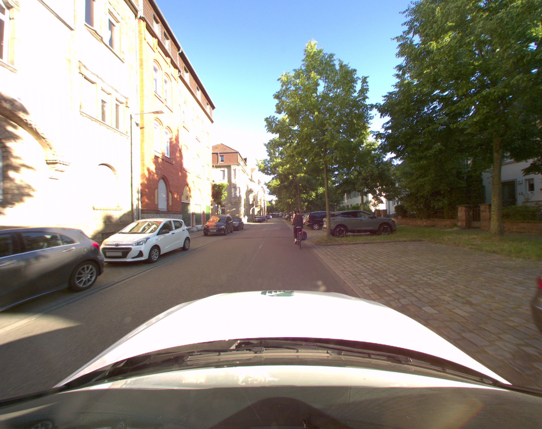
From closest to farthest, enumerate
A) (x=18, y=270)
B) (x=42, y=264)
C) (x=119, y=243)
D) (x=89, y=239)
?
(x=18, y=270) < (x=42, y=264) < (x=89, y=239) < (x=119, y=243)

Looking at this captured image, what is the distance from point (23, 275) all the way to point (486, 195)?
23.9m

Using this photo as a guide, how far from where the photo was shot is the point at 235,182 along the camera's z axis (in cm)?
4122

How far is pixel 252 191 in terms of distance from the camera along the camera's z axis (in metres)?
53.0

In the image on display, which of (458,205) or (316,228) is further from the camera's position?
(316,228)

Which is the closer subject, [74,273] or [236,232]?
[74,273]

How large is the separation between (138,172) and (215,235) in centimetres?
676

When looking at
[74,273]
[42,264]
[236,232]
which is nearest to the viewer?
[42,264]

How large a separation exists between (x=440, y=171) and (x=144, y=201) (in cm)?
1540

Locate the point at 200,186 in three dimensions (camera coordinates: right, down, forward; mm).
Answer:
(-7731, -2732, 21197)

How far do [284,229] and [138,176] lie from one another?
1413 cm

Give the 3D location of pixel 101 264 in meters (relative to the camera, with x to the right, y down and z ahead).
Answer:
(-4.15, 1.21, 4.86)

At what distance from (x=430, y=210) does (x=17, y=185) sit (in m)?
22.6

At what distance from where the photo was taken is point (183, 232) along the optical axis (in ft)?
30.0

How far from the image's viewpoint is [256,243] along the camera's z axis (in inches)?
419

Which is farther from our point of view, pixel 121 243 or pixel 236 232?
pixel 236 232

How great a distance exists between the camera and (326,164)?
8990 mm

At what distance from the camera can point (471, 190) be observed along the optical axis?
13.6 meters

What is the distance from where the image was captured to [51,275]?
374 cm

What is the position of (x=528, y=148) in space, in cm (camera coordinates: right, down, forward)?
(1161, -292, 928)

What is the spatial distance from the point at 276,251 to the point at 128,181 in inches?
354

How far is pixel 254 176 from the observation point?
207 ft

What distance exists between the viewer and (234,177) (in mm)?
41486
